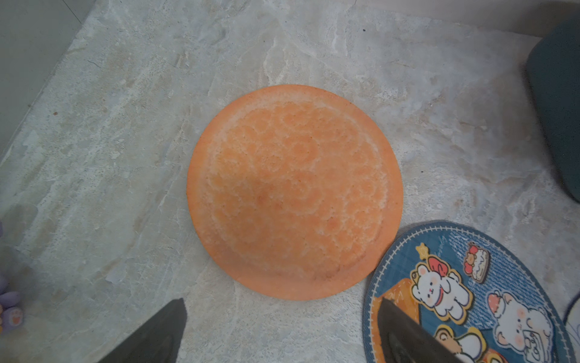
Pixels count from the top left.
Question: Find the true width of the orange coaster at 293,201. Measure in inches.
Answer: 8.0 inches

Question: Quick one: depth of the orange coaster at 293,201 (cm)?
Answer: 18.7 centimetres

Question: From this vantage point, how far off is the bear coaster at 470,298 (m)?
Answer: 0.180 metres

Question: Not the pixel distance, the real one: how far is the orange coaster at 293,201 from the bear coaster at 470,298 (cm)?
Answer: 17.7 centimetres

